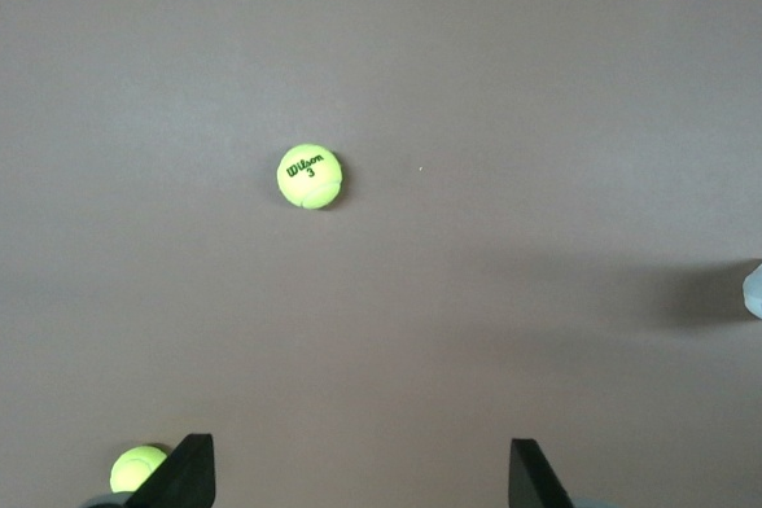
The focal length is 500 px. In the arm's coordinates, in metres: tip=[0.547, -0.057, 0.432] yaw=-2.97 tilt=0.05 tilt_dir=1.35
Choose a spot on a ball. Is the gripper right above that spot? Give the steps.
Ball: pixel (310, 167)
Where the gripper would land: (392, 279)
Error right in the picture ≈ -0.082 m
Error up in the picture ≈ 0.129 m
Picture right, in the arm's axes = (cos(yaw), sin(yaw)) = (cos(-2.97), sin(-2.97)) = (-0.985, -0.171)
Picture up, in the arm's axes = (-sin(yaw), cos(yaw)) = (0.171, -0.985)
Move = error right * picture right + error up * picture up = -0.082 * (-0.985, -0.171) + 0.129 * (0.171, -0.985) = (0.103, -0.113) m
Goal = tip + move = (0.547, -0.057) + (0.103, -0.113) = (0.650, -0.170) m
Distance to move = sqrt(0.103^2 + (-0.113)^2) = 0.153 m
Lined up (within 0.02 m)? 0.153 >= 0.02, so no
